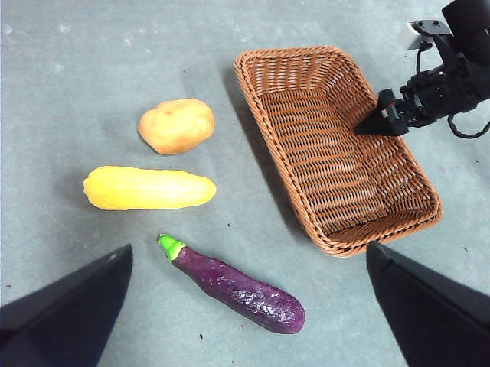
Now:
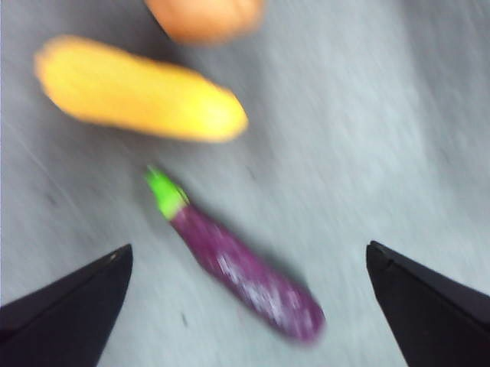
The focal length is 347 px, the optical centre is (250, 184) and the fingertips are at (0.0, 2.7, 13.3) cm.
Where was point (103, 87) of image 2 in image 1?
[125, 187]
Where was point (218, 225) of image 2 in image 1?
[212, 258]
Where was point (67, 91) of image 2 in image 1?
[103, 194]
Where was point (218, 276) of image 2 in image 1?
[219, 293]
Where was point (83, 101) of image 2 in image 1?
[112, 199]
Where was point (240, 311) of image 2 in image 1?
[241, 320]
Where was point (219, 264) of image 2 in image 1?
[218, 284]
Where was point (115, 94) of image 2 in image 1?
[133, 190]
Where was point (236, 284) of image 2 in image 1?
[234, 295]
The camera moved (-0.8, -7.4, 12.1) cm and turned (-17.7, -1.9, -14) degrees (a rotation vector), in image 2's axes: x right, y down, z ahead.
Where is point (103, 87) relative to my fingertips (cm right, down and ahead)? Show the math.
In image 1: (125, 187)
Lens distortion: small
Without the rotation = (125, 187) rotated by (17.7, 1.9, 14) degrees = (147, 47)
Disparity in x = 147 − 103 = 44 px
Pixels from centre = 147 − 250 = -103 px
Depth = (focal length × move right − pixels from centre × move ahead) ÷ disparity = (347 × (-0.8) − (-103) × 12.1) ÷ 44 = (-277.6 − (-1246.3)) ÷ 44 = 968.7 ÷ 44 = 22.0 cm
Right of the camera = (x − centre x) × depth ÷ focal length = (103 − 250) × 22.0 ÷ 347 = -9.3 cm
Down from the camera = (y − centre y) × depth ÷ focal length = (87 − 184) × 22.0 ÷ 347 = -6.1 cm
Offset = (right, down, depth) − fingertips = (-9.3, -6.1, 22.0) − (0.0, 2.7, 13.3) = (-9.3, -8.8, 8.7) cm
Between the fingers? no
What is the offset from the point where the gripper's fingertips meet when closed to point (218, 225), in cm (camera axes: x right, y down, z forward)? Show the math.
In image 1: (212, 258)
Lens distortion: small
Without the rotation = (212, 258) rotated by (17.7, 1.9, 14) degrees = (221, 141)
Disparity in y = 141 − 225 = -84 px
Pixels from centre = 141 − 184 = -43 px
Depth = (focal length × move down − pixels from centre × move ahead) ÷ disparity = (347 × (-7.4) − (-43) × 12.1) ÷ (-84) = (-2567.8 − (-520.3)) ÷ (-84) = -2047.5 ÷ (-84) = 24.4 cm
Right of the camera = (x − centre x) × depth ÷ focal length = (218 − 250) × 24.4 ÷ 347 = -2.3 cm
Down from the camera = (y − centre y) × depth ÷ focal length = (225 − 184) × 24.4 ÷ 347 = 2.9 cm
Offset = (right, down, depth) − fingertips = (-2.3, 2.9, 24.4) − (0.0, 2.7, 13.3) = (-2.3, 0.2, 11.1) cm
Between the fingers? no
